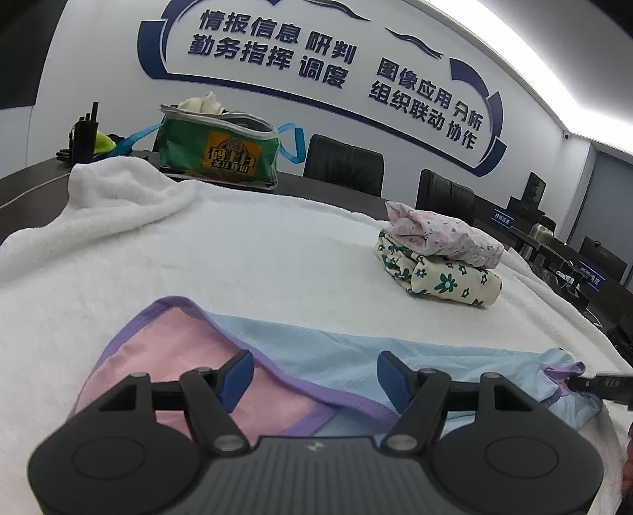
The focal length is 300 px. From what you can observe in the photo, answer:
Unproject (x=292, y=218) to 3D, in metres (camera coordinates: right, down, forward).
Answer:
(-0.039, -0.115, 0.485)

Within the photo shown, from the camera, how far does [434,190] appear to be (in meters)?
1.63

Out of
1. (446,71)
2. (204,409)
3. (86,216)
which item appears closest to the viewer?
(204,409)

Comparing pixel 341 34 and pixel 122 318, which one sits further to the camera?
pixel 341 34

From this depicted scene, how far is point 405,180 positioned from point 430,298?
2754 mm

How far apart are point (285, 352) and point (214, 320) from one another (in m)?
0.06

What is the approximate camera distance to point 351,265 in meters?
0.38

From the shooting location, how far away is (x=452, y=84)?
228.5 centimetres

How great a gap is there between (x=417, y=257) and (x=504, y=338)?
0.17m

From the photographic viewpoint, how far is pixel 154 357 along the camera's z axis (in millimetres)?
159

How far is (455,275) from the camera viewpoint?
0.35 metres

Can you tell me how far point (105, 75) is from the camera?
152.1 centimetres

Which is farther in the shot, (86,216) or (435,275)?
(435,275)

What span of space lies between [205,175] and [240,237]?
0.33m

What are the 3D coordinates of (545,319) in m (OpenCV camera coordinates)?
(0.440, 0.063, 0.433)

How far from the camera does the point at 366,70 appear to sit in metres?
2.11

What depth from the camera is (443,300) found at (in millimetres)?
375
